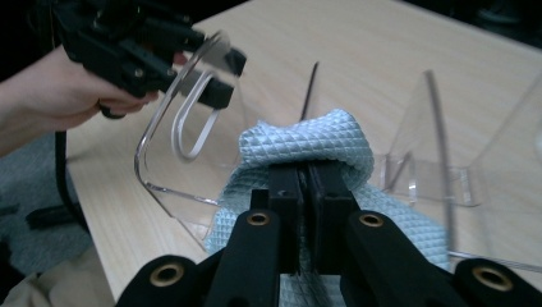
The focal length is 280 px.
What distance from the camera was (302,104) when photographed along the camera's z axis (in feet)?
1.209

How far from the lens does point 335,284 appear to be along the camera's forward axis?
84 millimetres

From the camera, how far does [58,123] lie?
0.247 m

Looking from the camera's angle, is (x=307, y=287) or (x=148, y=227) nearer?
(x=307, y=287)

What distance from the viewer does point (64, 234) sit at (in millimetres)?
1024

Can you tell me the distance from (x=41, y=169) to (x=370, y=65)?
57.01 inches

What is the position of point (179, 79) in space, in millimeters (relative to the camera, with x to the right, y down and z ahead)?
(-61, -50, 187)

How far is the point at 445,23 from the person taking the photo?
1.502 ft

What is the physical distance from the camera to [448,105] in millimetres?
344

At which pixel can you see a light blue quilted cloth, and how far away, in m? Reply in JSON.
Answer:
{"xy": [307, 145], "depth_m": 0.094}

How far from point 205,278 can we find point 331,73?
0.387 m

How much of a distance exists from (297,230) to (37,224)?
1304mm

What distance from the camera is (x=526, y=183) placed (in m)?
0.271

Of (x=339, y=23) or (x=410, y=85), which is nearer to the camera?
(x=410, y=85)

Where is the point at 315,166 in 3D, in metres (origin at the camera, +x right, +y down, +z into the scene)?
(0.015, 0.004, 0.093)

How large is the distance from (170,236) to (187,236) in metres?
0.017

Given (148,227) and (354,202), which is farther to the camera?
(148,227)

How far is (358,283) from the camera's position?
66mm
